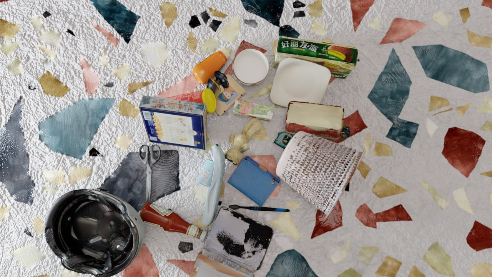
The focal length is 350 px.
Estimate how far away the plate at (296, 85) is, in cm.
108.7
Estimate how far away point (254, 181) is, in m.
1.061
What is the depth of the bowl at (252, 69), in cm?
111.1
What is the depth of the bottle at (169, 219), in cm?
105.8
